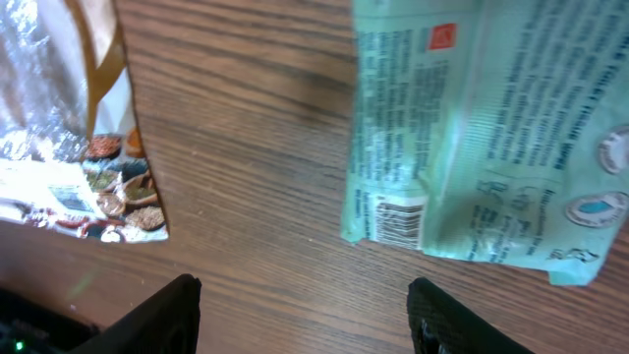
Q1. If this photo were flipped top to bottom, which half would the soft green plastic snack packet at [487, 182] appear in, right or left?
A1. right

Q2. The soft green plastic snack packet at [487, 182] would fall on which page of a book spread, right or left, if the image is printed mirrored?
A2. left

